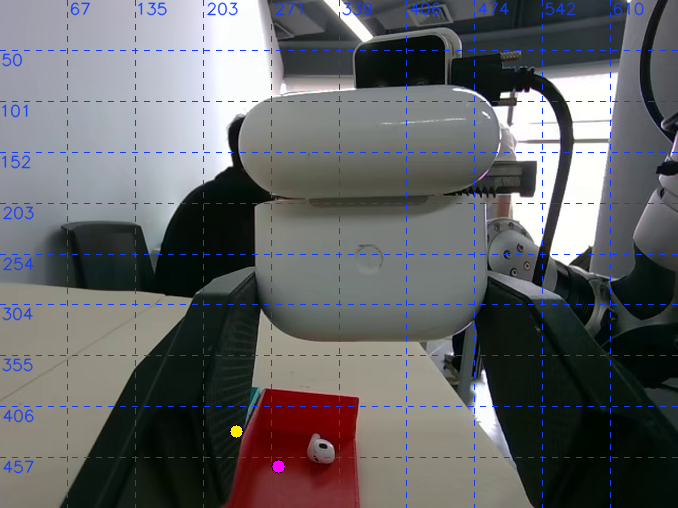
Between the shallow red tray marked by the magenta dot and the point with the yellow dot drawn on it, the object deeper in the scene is the shallow red tray marked by the magenta dot.
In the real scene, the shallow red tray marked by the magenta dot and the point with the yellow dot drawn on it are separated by two hundred fifty-one millimetres, point to point.
